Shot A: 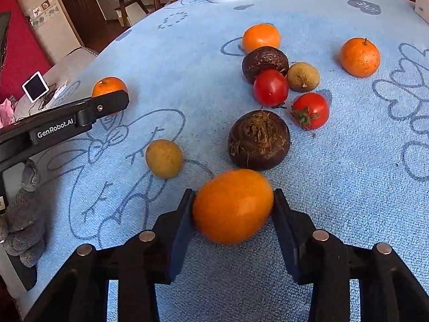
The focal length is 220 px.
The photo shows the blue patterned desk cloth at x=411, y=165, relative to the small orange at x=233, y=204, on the right.
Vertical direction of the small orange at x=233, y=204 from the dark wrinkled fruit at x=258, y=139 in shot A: down
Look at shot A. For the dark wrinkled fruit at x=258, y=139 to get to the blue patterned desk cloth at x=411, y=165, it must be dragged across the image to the right.
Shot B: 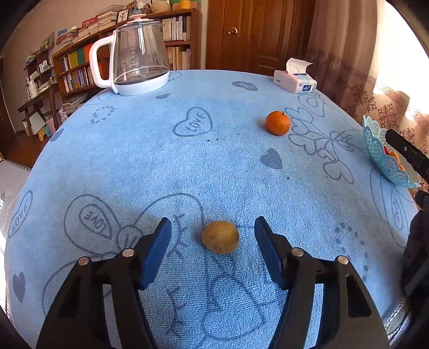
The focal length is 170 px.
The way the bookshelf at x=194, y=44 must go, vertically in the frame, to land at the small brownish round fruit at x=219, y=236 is down.
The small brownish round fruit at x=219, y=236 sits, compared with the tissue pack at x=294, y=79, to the left in the photo.
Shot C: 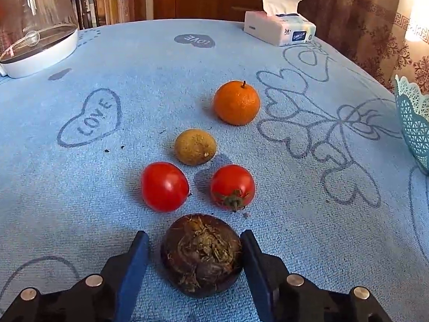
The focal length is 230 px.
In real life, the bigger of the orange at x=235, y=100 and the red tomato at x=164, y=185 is the orange.
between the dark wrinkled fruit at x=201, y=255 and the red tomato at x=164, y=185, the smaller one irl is the red tomato.
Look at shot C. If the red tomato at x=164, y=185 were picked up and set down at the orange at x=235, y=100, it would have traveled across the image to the right.
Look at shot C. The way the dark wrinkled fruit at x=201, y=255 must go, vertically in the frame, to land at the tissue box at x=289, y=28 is up.
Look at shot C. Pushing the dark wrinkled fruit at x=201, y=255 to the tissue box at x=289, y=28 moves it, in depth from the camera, farther
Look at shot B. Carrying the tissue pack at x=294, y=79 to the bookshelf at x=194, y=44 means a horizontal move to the left in the frame.
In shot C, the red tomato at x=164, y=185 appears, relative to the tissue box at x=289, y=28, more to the left.
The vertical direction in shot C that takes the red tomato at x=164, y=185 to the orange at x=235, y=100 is up.
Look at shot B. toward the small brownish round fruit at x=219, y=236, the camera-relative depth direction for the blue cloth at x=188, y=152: closer
